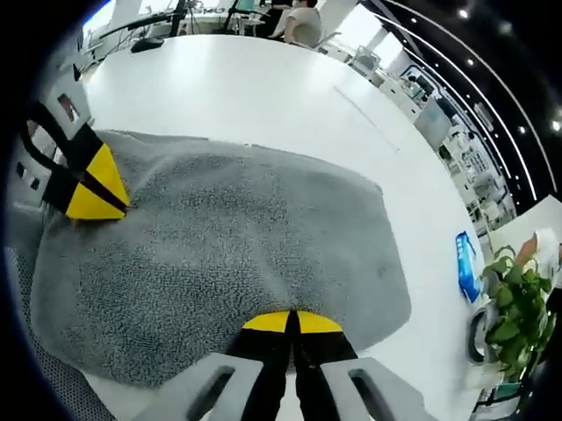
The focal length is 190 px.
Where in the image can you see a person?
[303, 22]

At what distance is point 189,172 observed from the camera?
118 millimetres

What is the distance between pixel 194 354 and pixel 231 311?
3.8 centimetres

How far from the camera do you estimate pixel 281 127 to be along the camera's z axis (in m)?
0.196

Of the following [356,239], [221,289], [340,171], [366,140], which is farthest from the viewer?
[366,140]

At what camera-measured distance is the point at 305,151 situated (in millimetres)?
194

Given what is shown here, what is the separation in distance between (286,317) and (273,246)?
1.97 inches

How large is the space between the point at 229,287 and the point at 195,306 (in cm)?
2.5

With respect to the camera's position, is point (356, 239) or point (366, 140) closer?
point (356, 239)

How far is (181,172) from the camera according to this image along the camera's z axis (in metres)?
0.115

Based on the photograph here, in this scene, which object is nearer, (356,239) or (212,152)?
(212,152)

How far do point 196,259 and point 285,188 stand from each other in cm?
9.0

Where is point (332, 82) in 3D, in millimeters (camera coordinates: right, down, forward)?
(119, -386, 384)

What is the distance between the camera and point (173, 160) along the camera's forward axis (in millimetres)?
113

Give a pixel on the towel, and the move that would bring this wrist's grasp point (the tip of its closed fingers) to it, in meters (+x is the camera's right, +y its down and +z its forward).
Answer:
(228, 254), offset (-0.049, -0.036, -0.016)

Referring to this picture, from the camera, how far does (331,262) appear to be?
0.140m

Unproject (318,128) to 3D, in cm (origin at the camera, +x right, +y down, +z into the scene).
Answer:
(4.1, -13.3, 22.9)

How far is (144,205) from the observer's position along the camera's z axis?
0.325 ft

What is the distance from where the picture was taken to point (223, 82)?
199mm
